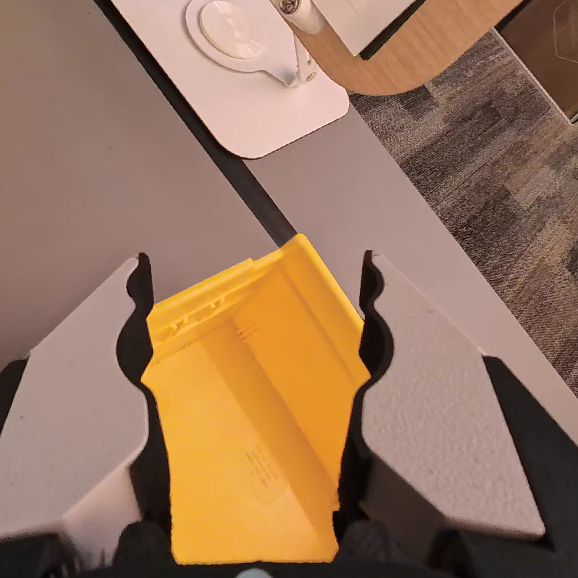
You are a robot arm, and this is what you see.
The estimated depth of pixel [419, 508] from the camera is 65 mm.
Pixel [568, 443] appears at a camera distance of 75 mm.
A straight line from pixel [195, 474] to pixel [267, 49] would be 366 mm long.
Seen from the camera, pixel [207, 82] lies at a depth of 368 mm.
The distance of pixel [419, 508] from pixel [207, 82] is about 377 mm.
